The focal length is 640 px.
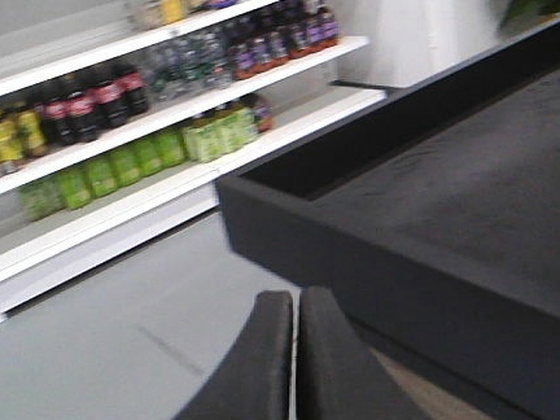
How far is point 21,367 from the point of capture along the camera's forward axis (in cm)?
194.5

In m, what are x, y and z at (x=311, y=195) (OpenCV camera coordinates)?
(0.040, -0.019, 0.818)

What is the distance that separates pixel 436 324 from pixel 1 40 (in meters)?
2.281

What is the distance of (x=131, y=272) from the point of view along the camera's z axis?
7.570 feet

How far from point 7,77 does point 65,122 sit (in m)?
0.298

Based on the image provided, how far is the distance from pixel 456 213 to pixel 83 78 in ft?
6.707

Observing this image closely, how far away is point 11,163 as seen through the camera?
2.226 m

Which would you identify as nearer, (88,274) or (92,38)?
(88,274)

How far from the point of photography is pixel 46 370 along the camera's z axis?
190.1 cm

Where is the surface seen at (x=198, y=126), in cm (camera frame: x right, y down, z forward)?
(-32.7, -33.7, 256.8)

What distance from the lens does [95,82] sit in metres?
2.458

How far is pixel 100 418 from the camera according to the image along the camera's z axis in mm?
1648

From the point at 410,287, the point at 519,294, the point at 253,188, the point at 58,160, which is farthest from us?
the point at 58,160

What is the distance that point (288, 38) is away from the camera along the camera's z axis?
8.812 ft

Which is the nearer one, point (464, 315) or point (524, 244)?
point (464, 315)

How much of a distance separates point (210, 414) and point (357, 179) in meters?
0.781

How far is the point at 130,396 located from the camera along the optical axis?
169.7 cm

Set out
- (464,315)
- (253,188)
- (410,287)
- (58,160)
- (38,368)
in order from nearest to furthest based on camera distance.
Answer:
(464,315)
(410,287)
(253,188)
(38,368)
(58,160)

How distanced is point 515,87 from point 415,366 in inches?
24.60

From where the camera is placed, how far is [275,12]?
2.722 metres

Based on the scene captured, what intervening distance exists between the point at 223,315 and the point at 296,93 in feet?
4.853

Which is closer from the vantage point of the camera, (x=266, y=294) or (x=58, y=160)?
(x=266, y=294)

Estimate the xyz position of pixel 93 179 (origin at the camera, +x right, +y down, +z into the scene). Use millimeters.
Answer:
(-726, -120, 2517)
